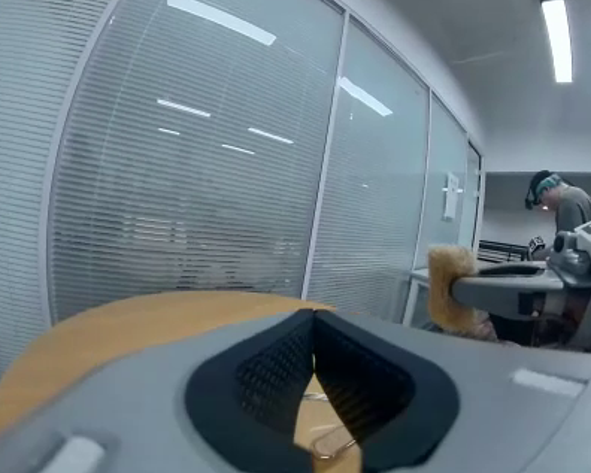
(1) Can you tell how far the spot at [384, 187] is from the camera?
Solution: 139.1 cm.
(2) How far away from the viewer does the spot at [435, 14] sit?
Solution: 147.1 cm.
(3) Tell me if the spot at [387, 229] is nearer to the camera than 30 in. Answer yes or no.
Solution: No.
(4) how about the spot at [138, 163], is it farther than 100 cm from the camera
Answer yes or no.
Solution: No.
